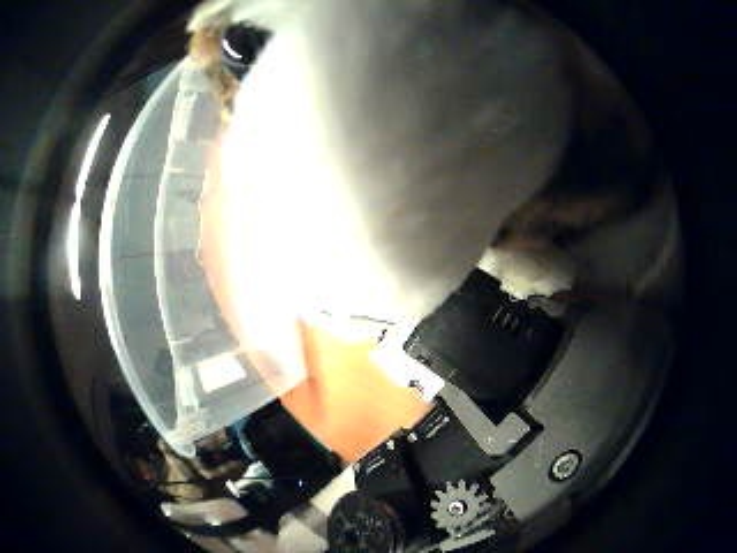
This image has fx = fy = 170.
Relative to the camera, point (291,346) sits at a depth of 17.3 centimetres.
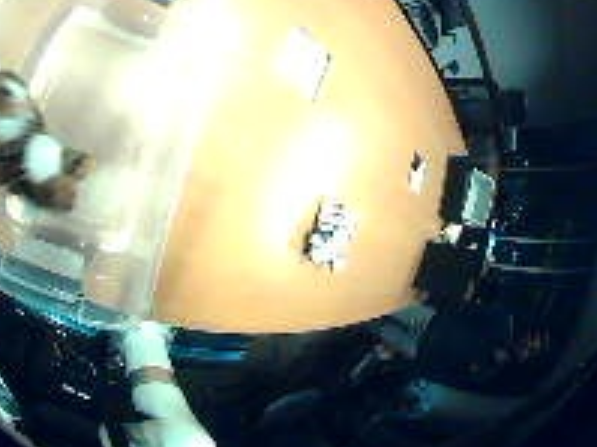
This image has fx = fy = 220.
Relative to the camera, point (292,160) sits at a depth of 52.6 centimetres.
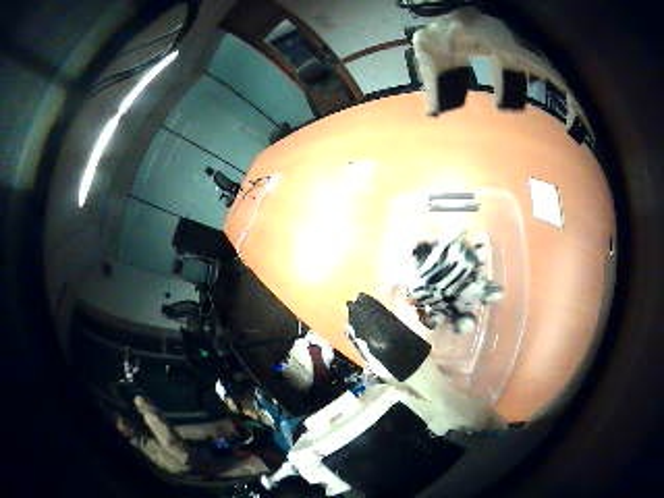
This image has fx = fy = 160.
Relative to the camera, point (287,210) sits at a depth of 95.5 centimetres.
